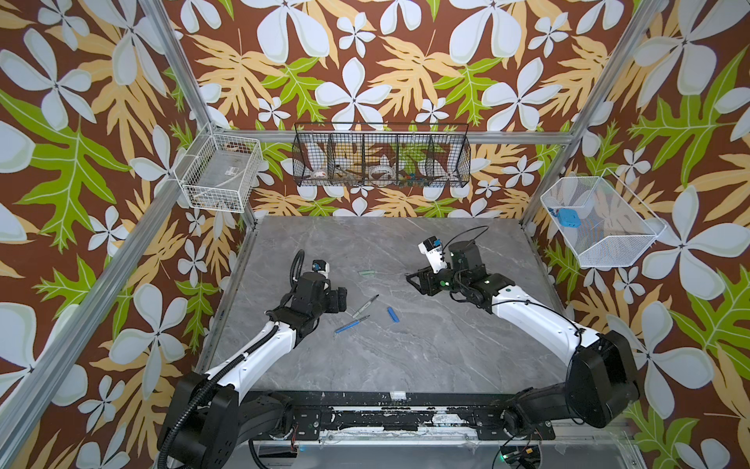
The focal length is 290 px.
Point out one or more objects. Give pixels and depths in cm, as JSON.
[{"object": "black base rail", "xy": [318, 416], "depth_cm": 76.5}, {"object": "blue object in basket", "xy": [567, 217], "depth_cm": 87.0}, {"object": "white mesh basket", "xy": [599, 217], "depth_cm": 84.9}]
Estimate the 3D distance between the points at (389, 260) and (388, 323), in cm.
25.8
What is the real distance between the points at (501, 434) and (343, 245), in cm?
78.9
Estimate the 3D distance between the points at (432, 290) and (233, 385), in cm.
48.7
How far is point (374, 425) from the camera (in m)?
0.763
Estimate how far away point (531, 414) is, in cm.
61.6
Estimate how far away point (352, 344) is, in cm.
89.9
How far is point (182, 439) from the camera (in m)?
0.414
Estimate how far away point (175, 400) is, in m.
0.421
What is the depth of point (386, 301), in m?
0.992
